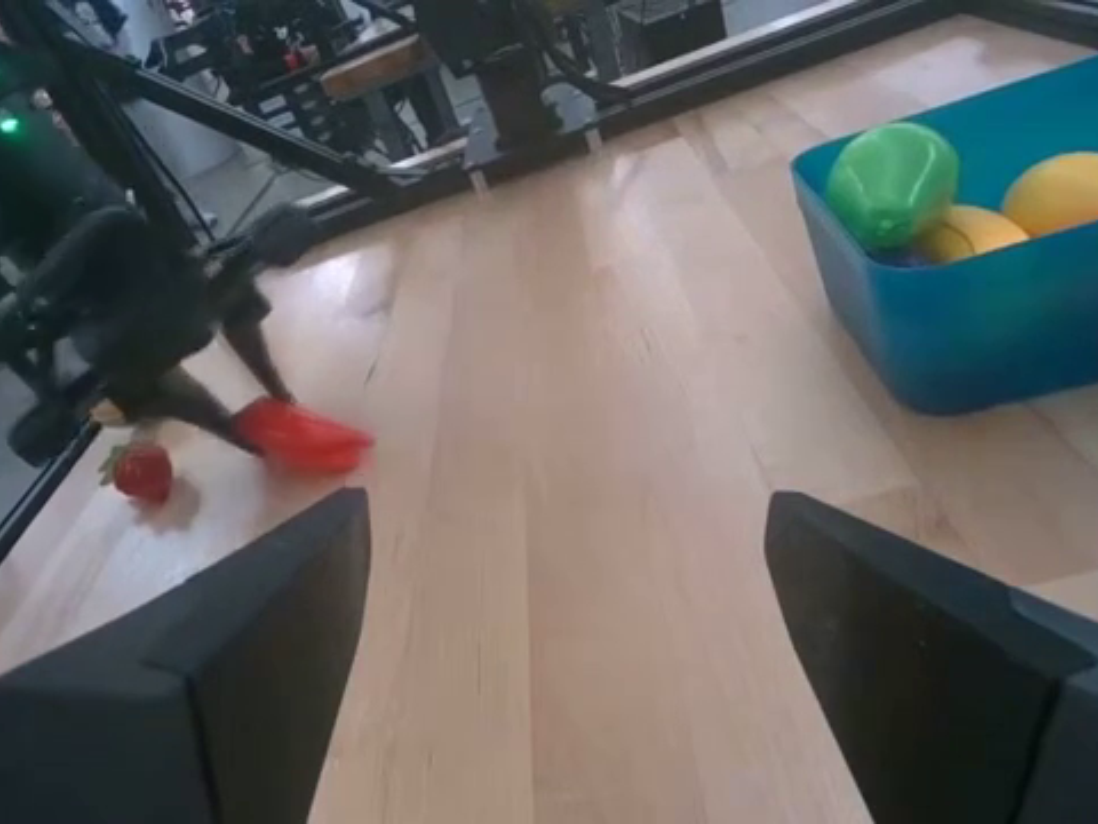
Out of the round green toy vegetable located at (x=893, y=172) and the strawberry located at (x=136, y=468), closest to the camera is the round green toy vegetable.
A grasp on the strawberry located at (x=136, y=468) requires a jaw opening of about 1.5 in.
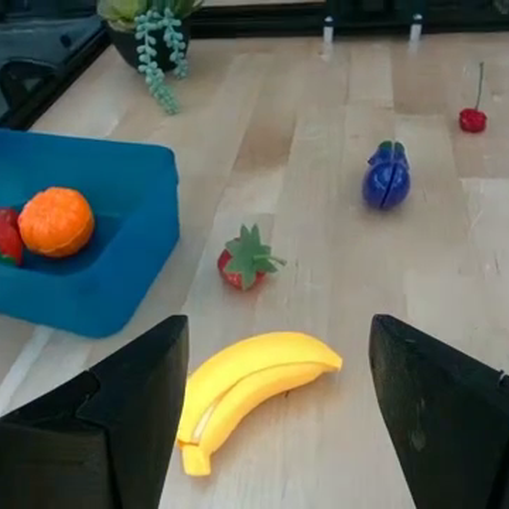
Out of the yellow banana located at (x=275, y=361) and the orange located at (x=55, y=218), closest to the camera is the yellow banana.
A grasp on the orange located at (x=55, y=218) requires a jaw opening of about 2.0 in.
